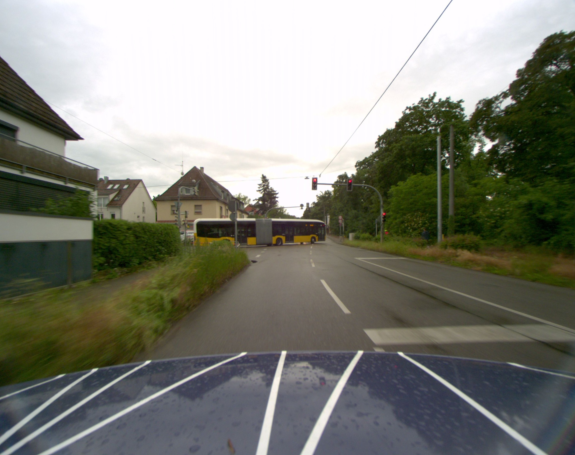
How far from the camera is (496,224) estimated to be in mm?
17632

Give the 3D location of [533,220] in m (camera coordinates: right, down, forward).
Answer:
(13.13, -0.35, 12.30)

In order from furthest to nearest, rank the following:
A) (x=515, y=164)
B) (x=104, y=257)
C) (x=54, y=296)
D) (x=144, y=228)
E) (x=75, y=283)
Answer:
(x=515, y=164) → (x=144, y=228) → (x=104, y=257) → (x=75, y=283) → (x=54, y=296)

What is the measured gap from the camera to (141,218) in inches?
1663

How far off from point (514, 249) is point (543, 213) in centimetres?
298

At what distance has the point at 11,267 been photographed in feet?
15.5

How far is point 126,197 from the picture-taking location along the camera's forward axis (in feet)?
127

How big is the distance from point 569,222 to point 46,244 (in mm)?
20852

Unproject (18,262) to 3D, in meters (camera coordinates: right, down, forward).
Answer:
(-5.93, 0.78, 4.88)

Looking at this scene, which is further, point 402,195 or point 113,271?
point 402,195

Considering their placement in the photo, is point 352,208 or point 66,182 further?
point 352,208

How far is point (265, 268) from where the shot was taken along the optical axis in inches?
427

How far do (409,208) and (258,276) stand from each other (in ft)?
72.7

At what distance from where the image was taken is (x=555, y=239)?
1156cm

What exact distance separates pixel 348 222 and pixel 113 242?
143 feet

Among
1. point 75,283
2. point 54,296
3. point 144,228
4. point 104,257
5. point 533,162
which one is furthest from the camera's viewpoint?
point 533,162

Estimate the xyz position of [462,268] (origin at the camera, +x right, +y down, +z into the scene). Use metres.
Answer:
(7.44, 1.74, 9.67)

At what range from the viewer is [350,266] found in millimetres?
10719

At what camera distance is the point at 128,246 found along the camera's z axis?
27.6 ft

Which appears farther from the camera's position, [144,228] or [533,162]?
[533,162]

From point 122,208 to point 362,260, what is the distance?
40703 mm

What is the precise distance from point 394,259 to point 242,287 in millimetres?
10239

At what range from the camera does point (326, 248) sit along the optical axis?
2244 centimetres
